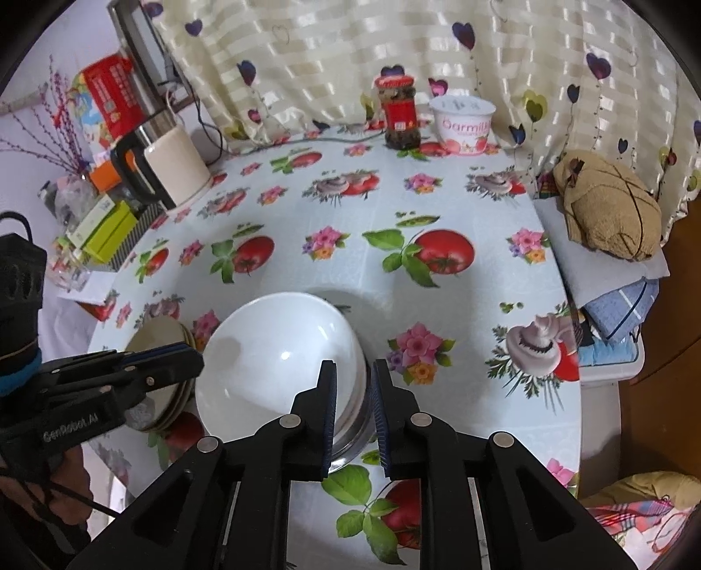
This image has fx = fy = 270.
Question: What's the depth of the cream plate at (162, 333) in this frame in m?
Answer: about 0.271 metres

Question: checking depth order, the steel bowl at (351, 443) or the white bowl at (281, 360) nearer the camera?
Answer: the steel bowl

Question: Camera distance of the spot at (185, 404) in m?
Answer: about 0.242 metres

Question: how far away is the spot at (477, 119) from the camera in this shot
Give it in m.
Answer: about 0.314 metres

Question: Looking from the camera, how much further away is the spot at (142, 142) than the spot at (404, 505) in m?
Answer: about 0.208 metres

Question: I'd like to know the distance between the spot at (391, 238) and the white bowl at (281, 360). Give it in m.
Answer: about 0.191 metres

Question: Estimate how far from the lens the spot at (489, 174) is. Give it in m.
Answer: about 0.339 metres

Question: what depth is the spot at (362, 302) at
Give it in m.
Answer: about 0.264 metres

